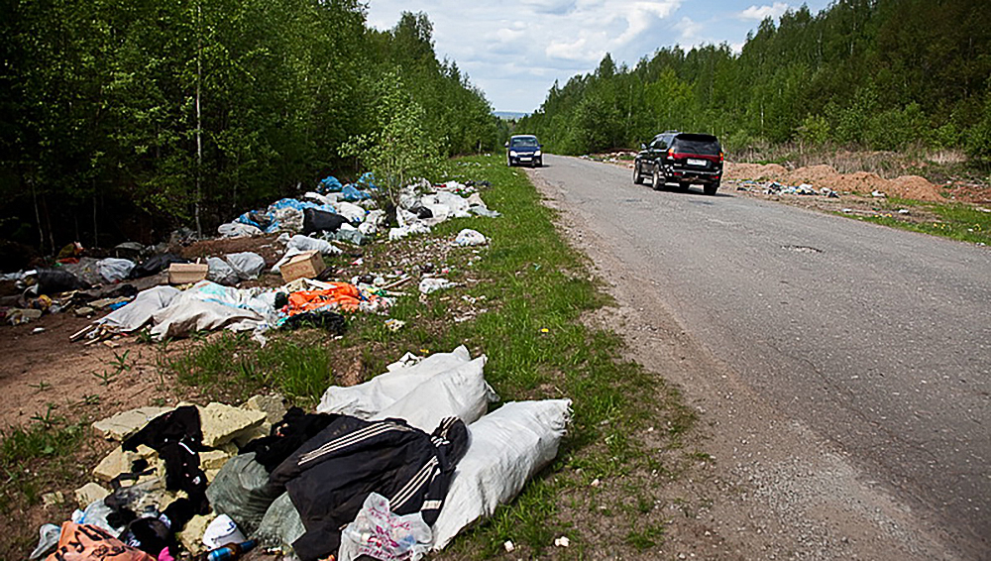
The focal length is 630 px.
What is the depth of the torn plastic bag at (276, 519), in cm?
331.4
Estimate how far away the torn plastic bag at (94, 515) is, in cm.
346.5
